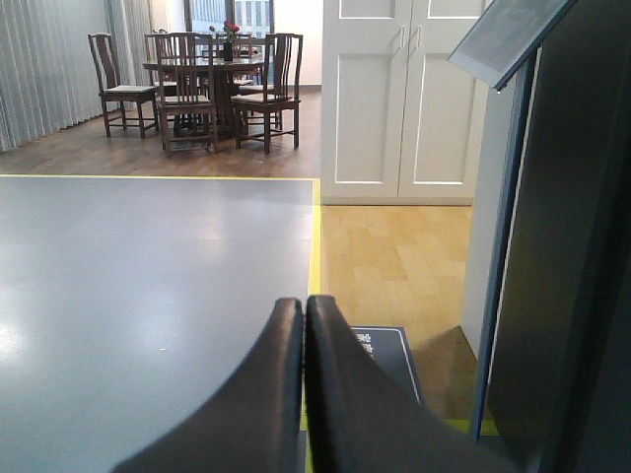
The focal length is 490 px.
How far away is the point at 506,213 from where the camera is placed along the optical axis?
817mm

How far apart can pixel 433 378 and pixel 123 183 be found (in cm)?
276.3

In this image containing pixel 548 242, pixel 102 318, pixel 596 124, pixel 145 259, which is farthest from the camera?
pixel 145 259

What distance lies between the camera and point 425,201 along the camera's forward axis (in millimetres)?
3061

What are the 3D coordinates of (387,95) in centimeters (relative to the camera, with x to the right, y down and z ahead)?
(48.5, -69.8, 283.2)

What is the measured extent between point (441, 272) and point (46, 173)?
316.8cm

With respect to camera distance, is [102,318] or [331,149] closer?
[102,318]

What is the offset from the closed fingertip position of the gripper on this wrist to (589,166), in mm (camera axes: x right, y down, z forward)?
(505, -118, 753)

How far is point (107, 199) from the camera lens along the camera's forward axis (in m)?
3.217

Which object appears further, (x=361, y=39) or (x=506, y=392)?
(x=361, y=39)

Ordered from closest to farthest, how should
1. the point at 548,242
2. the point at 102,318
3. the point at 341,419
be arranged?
1. the point at 341,419
2. the point at 548,242
3. the point at 102,318

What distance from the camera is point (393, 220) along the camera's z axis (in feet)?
9.192

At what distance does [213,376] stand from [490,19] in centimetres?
126.8

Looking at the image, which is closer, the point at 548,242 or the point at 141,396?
the point at 548,242

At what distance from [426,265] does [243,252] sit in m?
0.882

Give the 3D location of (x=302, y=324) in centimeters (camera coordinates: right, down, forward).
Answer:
(0.0, 2.4, 10.5)

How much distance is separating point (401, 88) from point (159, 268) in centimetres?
166.6

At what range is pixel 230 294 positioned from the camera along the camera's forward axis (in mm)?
2029

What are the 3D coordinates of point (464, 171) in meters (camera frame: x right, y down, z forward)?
(0.978, -0.265, 2.982)

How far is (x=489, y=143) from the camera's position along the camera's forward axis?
4.939 feet

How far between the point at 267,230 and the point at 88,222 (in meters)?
1.063

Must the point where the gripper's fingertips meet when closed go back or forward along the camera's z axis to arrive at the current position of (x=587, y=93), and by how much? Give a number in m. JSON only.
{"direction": "forward", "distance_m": 0.763}

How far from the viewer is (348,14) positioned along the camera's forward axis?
2685mm

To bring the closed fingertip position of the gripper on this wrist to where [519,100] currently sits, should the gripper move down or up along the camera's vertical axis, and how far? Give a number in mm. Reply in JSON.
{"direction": "up", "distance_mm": 210}

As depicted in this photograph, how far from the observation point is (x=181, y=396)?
1.471 meters

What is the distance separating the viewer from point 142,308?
1.940m

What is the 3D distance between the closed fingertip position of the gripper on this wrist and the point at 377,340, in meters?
1.663
